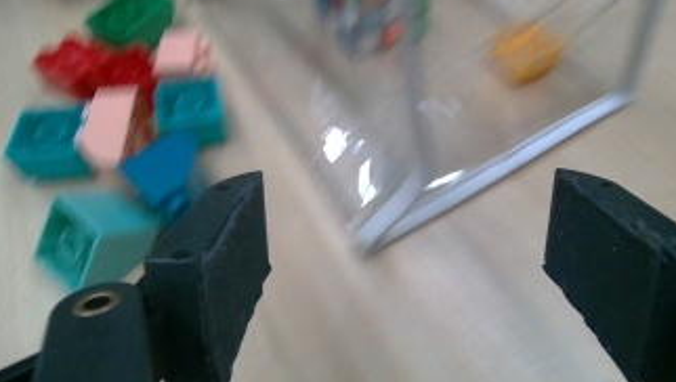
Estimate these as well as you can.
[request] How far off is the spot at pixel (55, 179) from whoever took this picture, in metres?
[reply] 0.237
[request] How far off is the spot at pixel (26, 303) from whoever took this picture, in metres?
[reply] 0.199
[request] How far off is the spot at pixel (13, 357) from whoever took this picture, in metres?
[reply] 0.186
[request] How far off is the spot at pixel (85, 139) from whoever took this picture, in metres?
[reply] 0.211
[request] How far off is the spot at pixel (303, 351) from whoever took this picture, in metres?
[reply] 0.186
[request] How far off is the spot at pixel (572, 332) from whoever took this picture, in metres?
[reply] 0.188
